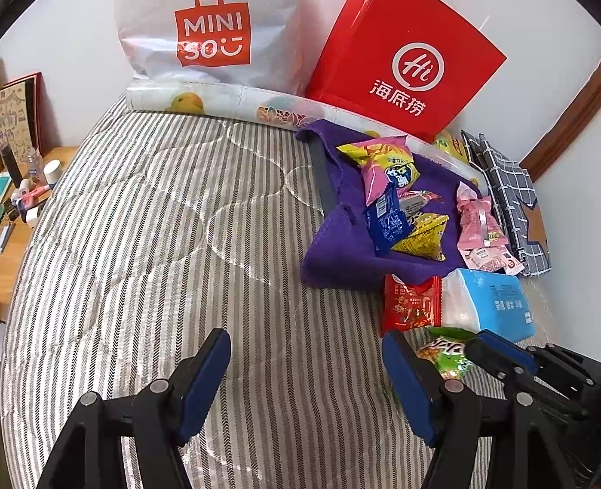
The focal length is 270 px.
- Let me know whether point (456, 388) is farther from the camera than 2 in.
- yep
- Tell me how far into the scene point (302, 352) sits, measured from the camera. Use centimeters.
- It's about 18.4 cm away.
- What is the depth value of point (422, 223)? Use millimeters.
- Roughly 248 mm from the viewpoint.
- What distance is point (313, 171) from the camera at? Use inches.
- I'd say 12.0 in.
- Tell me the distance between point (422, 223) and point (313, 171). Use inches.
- Somewhere around 5.4 in.
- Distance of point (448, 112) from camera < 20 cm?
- nope
